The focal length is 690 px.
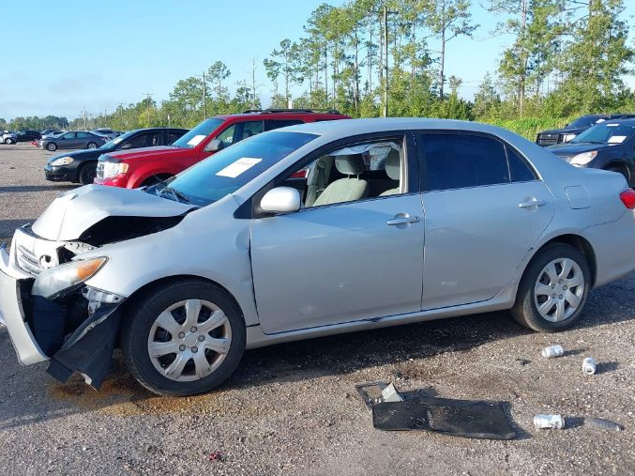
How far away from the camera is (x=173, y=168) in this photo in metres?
11.6

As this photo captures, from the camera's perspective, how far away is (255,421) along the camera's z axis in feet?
13.2

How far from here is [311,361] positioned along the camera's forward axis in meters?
4.98

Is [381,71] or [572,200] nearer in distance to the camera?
[572,200]

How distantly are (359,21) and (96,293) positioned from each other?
55862 mm

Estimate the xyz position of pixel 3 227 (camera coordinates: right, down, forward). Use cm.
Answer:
(-520, -17, 1121)

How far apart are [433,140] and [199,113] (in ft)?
247

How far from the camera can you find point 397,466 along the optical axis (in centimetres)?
352

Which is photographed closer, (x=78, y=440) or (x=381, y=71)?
(x=78, y=440)

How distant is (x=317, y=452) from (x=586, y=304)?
3.78 meters

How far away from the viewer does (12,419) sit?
402 centimetres

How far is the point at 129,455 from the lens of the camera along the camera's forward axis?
3.61 metres

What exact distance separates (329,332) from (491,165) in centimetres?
187

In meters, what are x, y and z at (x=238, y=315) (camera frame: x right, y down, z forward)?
(-0.50, 0.50, 4.37)

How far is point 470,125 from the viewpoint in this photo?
5.45 m

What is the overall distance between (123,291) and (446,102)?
144ft

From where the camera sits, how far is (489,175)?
5326 millimetres

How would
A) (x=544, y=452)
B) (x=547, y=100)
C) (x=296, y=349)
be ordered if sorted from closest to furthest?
(x=544, y=452), (x=296, y=349), (x=547, y=100)

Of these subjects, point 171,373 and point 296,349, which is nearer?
point 171,373

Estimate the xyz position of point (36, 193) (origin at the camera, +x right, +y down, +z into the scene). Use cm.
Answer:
(-712, -112, 1720)

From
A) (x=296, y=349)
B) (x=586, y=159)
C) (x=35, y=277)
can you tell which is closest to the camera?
(x=35, y=277)

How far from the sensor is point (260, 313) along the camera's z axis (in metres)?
4.44

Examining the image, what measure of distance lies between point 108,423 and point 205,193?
5.65 ft
